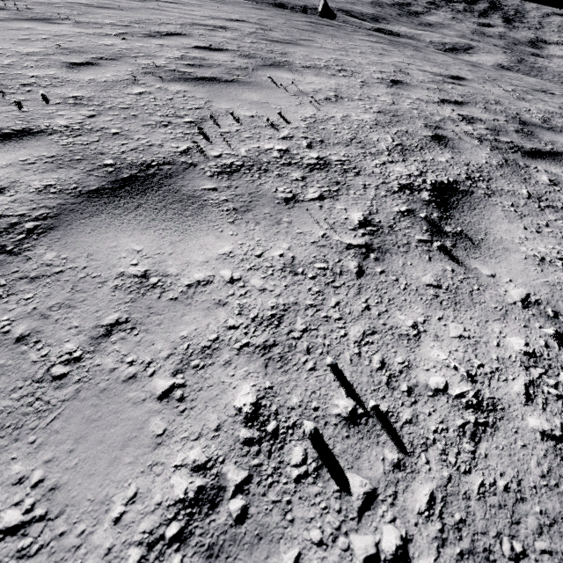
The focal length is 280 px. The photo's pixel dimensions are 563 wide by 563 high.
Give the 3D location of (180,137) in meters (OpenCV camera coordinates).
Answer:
(-0.81, -1.16, 2.28)

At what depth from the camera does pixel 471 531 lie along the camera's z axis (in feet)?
2.61

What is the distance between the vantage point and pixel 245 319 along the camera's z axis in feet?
3.88

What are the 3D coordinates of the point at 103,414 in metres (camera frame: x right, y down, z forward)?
(-0.56, 0.42, 0.88)

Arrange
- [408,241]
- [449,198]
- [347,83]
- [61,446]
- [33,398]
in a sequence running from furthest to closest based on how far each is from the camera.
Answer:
1. [347,83]
2. [449,198]
3. [408,241]
4. [33,398]
5. [61,446]

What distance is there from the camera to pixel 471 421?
1.01 metres

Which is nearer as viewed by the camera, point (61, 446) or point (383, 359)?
point (61, 446)

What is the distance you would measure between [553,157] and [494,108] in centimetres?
225

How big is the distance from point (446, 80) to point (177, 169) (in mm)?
7189

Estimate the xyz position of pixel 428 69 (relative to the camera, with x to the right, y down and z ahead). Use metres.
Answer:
(3.79, -5.44, 7.23)

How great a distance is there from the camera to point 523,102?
5910 millimetres

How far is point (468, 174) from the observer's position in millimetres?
2500

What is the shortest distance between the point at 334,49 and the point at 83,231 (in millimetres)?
8030

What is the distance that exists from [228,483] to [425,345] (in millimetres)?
917

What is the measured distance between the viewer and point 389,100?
3930 mm

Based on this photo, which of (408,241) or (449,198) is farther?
(449,198)

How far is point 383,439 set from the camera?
3.06ft

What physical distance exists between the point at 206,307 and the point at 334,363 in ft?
1.89

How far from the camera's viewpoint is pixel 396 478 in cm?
86

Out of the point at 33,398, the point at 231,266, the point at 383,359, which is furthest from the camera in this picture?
the point at 231,266

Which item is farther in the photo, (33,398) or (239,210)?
(239,210)

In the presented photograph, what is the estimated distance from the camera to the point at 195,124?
98.0 inches

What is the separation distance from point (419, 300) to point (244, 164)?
1.54m
